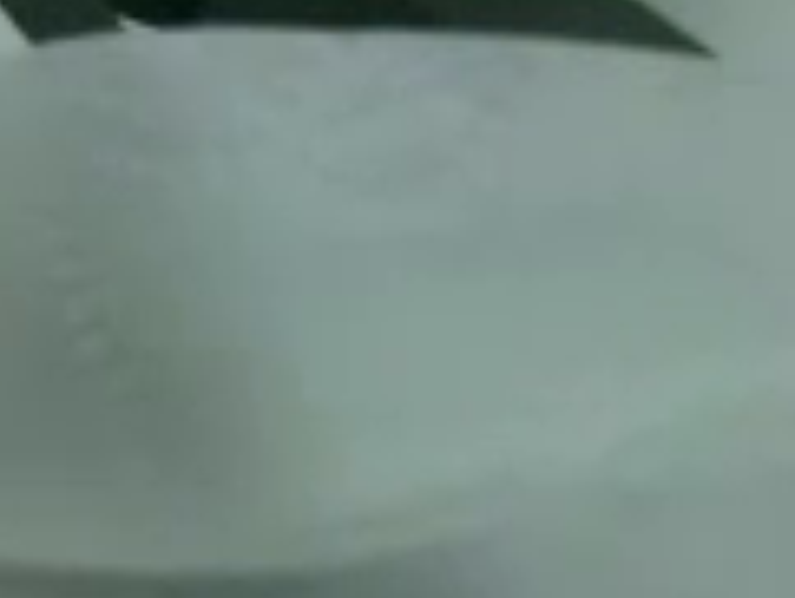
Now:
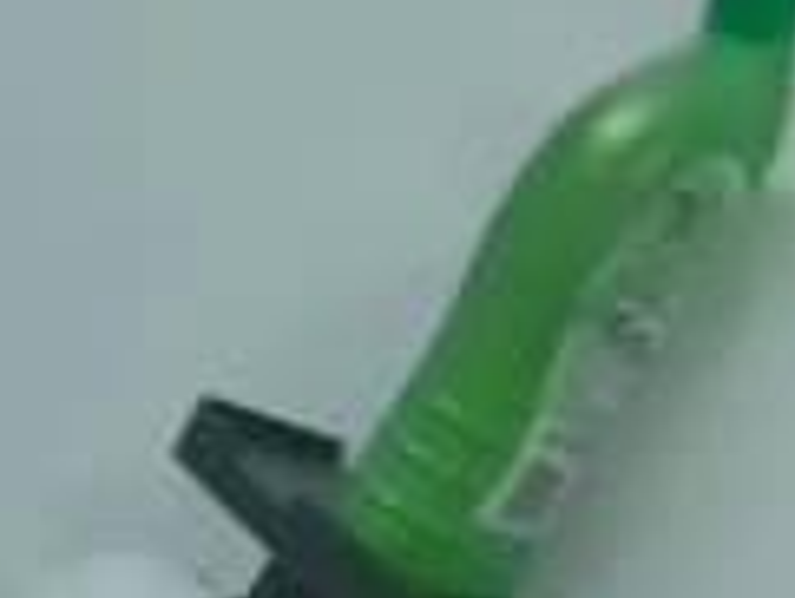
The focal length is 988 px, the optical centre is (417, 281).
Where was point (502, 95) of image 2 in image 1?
out of view
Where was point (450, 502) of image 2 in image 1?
out of view
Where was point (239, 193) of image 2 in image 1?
out of view
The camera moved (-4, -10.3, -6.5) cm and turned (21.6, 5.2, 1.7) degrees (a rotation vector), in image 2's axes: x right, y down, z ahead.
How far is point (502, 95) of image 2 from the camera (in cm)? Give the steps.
Same point in image 1: out of view, so can't triangulate
Estimated depth ≈ 41.7 cm
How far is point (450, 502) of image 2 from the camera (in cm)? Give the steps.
Same point in image 1: out of view, so can't triangulate
Estimated depth ≈ 27.5 cm
